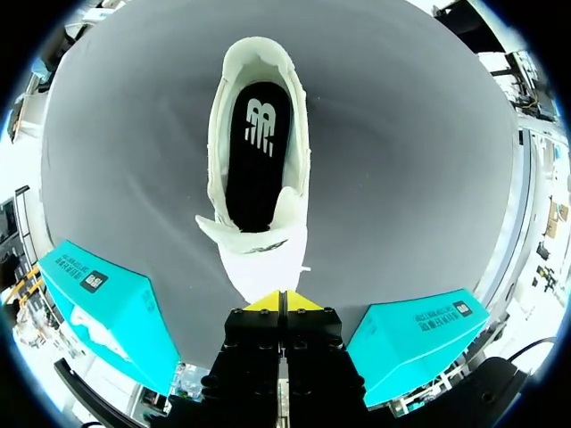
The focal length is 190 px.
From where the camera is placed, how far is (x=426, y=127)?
0.202 metres

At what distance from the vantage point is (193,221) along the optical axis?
0.239 m

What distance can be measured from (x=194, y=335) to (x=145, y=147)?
37.4 centimetres

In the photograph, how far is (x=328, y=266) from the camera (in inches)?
10.47

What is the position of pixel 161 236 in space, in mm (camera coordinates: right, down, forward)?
(-189, 28, 245)

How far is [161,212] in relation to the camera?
0.233m

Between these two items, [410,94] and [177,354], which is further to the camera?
[177,354]

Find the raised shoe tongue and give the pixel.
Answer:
(268,239)

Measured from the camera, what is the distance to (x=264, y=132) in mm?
172

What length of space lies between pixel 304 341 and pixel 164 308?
36.4 cm

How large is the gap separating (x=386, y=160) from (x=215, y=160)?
213 millimetres

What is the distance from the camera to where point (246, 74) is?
12.8 cm

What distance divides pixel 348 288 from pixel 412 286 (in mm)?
151

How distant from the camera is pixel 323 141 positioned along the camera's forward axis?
0.697 feet

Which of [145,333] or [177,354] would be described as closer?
[145,333]

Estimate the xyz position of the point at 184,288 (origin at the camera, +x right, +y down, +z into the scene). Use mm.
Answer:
(-171, 120, 275)

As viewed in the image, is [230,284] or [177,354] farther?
[177,354]

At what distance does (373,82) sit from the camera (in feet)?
0.607
